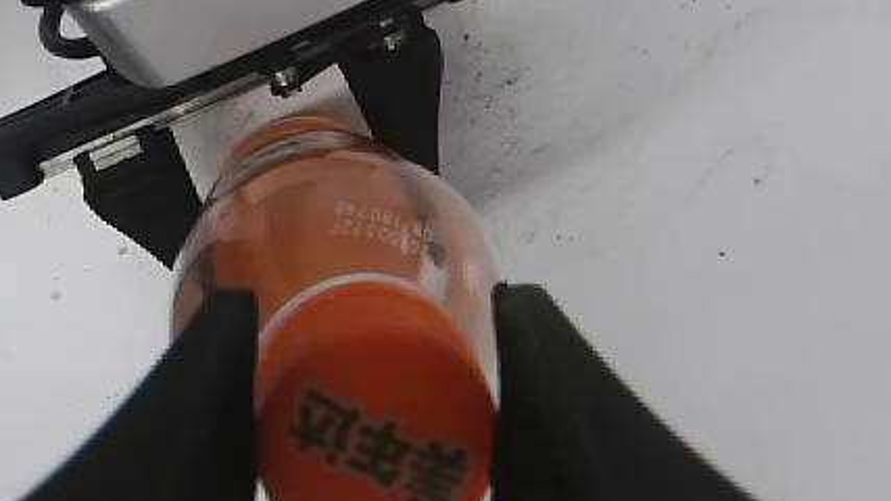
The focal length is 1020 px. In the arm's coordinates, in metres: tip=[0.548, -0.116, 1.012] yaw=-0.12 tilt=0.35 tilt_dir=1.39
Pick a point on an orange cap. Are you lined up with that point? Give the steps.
Orange cap: at (376, 445)
Where the gripper would land: (378, 371)
Gap right in the image ≈ -0.001 m
Gap up in the image ≈ -0.005 m
Image right, in the arm's axes = (cos(yaw), sin(yaw)) = (cos(-0.12), sin(-0.12)) = (0.993, -0.120)
Image up, in the arm's axes = (-sin(yaw), cos(yaw)) = (0.120, 0.993)
Move = gap right · image right + gap up · image up = -0.001 · (0.993, -0.120) + (-0.005) · (0.120, 0.993) = (-0.002, -0.005) m
New position = tip + move = (0.548, -0.116) + (-0.002, -0.005) = (0.546, -0.121) m
Distance to move = √((-0.002)² + (-0.005)²) = 0.005 m
Lined up (within 0.02 m)? 0.005 < 0.02, so yes
